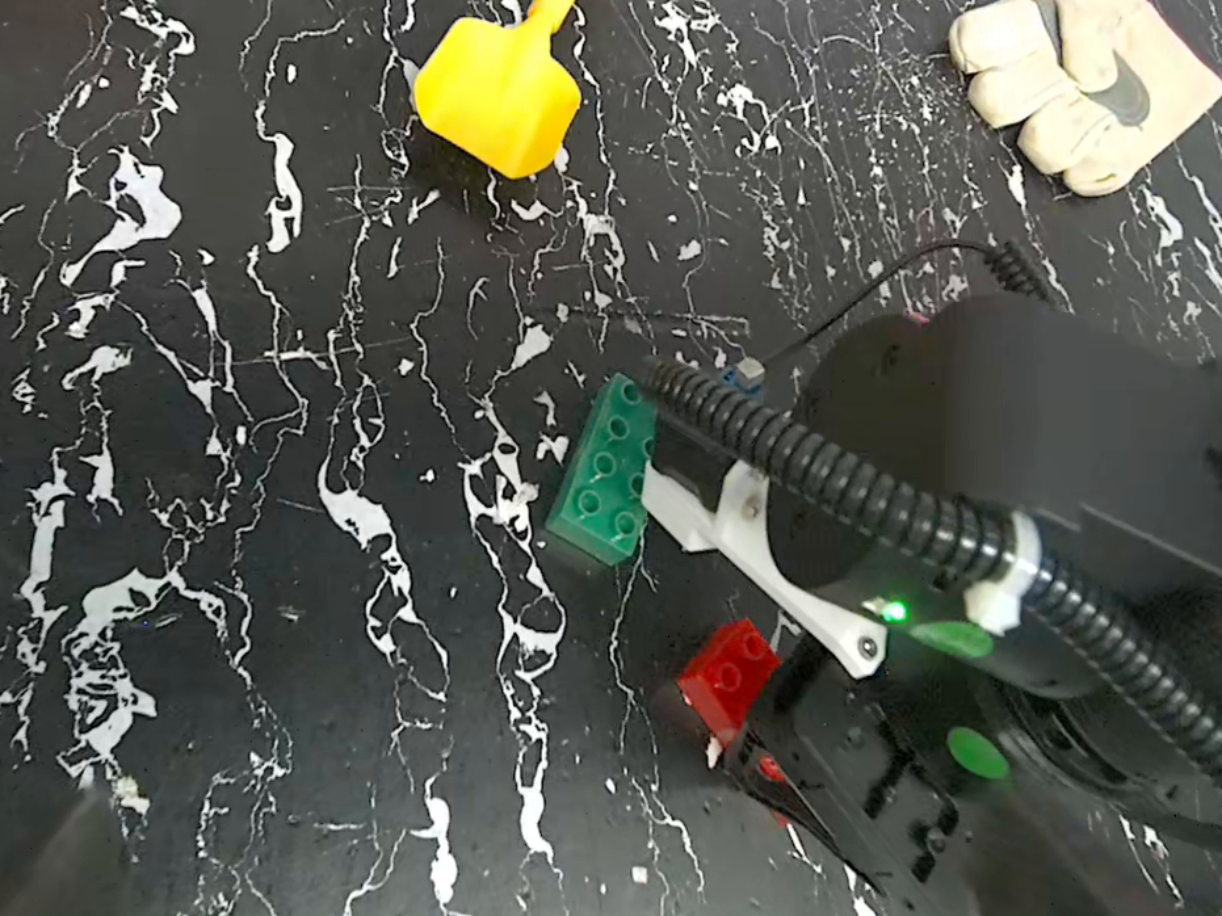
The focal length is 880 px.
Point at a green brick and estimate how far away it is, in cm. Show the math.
Location: (599, 515)
Edge pixels: (587, 555), (638, 389)
Apparent span = √((638 - 587)² + (555 - 389)²) = 174 px
Physical span ≈ 6.4 cm
Distance = focal length · physical span / apparent span = 880 · 6.4 / 174 = 32.4 cm
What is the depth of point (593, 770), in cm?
31.3
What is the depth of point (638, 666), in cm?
33.3
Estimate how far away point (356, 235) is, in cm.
36.1
